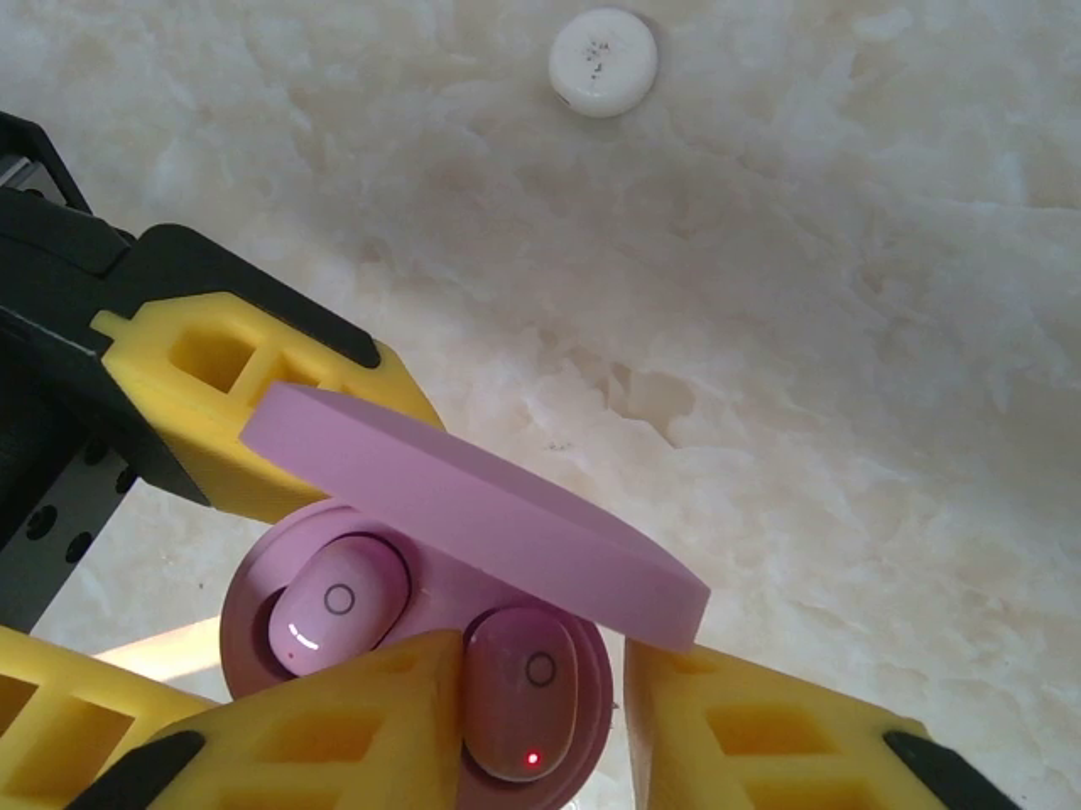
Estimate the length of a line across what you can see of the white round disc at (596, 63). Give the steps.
Physical span ≈ 4.8 cm
Edge pixels: (549, 63), (656, 63)
Apparent span = 656 - 549 = 107 px
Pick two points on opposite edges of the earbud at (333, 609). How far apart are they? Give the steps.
Physical span ≈ 2.1 cm
Edge pixels: (281, 662), (392, 551)
Apparent span = √((392 - 281)² + (662 - 551)²) = 157 px
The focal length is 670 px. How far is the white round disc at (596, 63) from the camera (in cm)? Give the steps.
Distance from the camera = focal length × physical span / apparent span = 670 × 4.8 / 107 = 30.1 cm
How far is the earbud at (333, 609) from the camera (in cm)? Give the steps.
Distance from the camera = focal length × physical span / apparent span = 670 × 2.1 / 157 = 9.0 cm
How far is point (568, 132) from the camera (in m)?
0.31
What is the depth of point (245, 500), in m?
0.12
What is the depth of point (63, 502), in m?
0.12
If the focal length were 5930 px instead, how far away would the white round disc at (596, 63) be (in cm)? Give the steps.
Distance from the camera = focal length × physical span / apparent span = 5930 × 4.8 / 107 = 266.0 cm
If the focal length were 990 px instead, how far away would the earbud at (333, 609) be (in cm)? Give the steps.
Distance from the camera = focal length × physical span / apparent span = 990 × 2.1 / 157 = 13.2 cm
